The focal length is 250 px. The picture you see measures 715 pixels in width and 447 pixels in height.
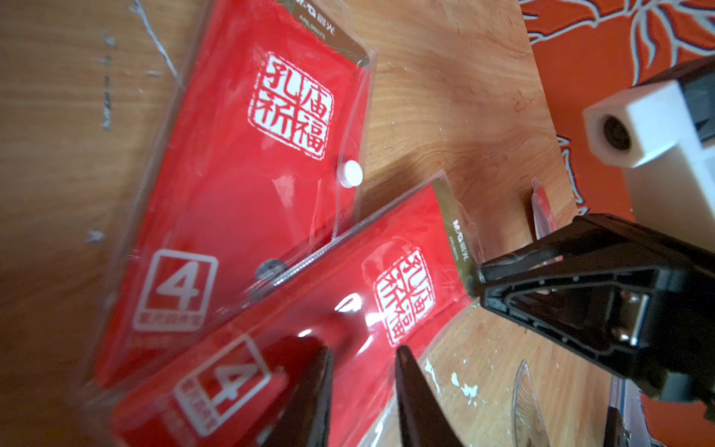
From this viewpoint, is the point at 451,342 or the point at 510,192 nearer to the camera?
the point at 451,342

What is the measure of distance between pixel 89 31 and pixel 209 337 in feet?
0.33

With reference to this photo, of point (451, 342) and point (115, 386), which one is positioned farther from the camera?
point (451, 342)

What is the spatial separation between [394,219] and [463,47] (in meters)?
0.22

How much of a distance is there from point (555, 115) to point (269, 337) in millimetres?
638

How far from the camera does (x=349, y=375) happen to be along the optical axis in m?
0.10

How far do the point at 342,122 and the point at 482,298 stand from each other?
0.14m

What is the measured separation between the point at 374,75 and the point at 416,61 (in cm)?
5.8

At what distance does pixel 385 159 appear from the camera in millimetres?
157

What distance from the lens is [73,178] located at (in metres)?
0.07

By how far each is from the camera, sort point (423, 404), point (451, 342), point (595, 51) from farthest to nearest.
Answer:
point (595, 51), point (451, 342), point (423, 404)

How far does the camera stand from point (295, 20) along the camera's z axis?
12.5cm

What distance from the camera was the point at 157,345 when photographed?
76 mm

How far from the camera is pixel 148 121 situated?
0.280ft

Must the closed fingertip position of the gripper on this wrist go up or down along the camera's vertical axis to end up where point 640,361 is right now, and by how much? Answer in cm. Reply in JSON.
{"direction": "down", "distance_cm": 2.5}

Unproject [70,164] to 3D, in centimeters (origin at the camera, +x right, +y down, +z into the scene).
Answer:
(-8.5, -1.4, 7.2)

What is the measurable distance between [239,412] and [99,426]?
35 mm

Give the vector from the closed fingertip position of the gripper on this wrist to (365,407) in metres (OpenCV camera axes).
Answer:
(0.001, 0.026, 0.012)

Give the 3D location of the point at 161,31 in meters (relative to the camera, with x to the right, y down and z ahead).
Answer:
(-0.074, -0.064, 0.092)

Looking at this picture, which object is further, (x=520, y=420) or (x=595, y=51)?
(x=595, y=51)

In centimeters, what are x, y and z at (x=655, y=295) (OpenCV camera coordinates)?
(15.5, 3.9, 13.2)

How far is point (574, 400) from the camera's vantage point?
287 millimetres

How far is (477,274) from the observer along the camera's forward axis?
0.575 feet

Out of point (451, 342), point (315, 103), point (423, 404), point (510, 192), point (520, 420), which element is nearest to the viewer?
point (423, 404)

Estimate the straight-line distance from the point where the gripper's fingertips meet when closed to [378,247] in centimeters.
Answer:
4.9

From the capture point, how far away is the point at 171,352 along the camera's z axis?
0.08 m

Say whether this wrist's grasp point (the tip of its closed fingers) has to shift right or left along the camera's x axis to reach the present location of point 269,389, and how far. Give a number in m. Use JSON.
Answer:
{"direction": "left", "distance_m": 0.033}
